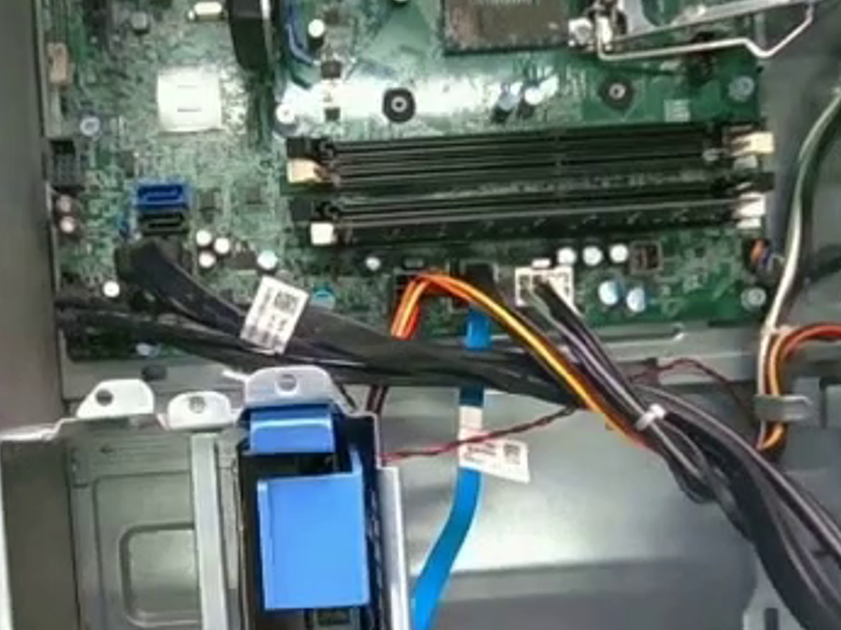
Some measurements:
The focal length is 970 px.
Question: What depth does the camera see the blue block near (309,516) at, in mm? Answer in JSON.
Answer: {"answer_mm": 191}

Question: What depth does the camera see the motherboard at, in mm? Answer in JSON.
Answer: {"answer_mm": 328}

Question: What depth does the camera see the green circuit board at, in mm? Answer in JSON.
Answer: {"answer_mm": 327}

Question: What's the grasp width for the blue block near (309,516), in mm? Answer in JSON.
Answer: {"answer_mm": 21}

